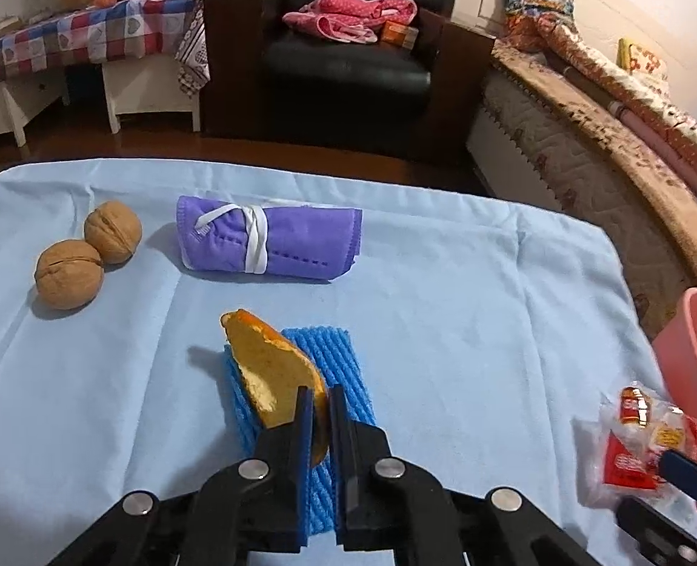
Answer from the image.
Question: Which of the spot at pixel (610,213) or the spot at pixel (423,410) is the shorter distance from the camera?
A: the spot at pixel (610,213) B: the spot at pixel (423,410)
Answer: B

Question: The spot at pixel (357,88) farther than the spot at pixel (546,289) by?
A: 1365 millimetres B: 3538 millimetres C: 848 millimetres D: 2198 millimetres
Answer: C

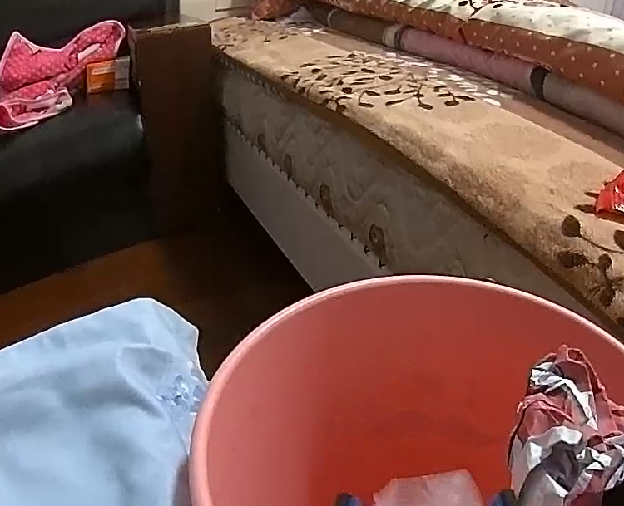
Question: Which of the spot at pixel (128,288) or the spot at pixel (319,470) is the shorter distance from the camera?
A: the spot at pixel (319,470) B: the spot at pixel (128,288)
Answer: A

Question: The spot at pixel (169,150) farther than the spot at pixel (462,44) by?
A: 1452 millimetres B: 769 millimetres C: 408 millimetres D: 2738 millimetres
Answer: C

